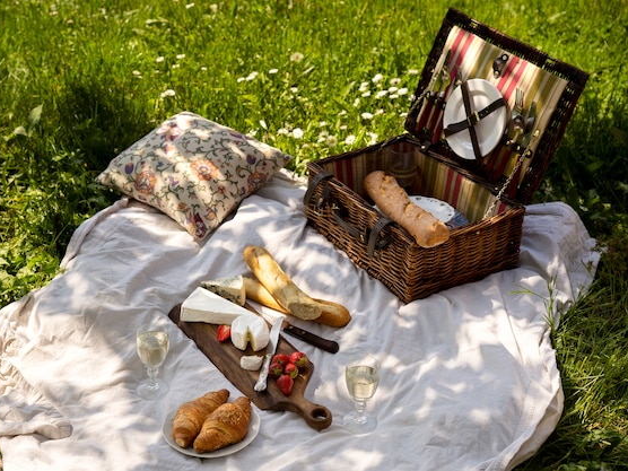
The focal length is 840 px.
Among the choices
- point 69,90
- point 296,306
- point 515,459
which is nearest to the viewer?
point 515,459

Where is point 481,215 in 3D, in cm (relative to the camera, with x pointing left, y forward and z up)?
(-73, 364, 9)

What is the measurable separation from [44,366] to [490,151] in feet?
6.60

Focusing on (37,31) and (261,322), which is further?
(37,31)

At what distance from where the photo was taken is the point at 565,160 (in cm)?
418

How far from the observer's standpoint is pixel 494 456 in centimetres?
267

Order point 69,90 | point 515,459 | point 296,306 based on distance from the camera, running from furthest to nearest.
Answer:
1. point 69,90
2. point 296,306
3. point 515,459

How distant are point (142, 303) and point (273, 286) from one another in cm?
52

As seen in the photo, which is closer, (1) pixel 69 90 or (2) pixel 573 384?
(2) pixel 573 384

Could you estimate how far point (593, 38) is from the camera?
5.27m

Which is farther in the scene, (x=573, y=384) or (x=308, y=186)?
(x=308, y=186)

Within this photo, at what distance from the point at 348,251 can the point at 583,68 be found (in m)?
2.25

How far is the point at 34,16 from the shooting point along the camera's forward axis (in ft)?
17.9

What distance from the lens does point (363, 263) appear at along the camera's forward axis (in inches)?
138

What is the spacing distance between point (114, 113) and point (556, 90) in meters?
2.34

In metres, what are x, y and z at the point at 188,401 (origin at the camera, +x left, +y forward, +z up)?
(0.43, 2.87, -0.57)

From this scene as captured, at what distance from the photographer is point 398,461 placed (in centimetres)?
264

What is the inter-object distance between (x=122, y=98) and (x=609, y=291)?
8.84 ft

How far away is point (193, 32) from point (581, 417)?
358 cm

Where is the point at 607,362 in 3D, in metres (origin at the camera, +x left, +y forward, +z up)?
(-1.08, 3.07, -0.47)

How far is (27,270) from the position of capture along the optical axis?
3.59 metres

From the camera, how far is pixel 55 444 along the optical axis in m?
2.72

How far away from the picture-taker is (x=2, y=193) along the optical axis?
4.11 metres
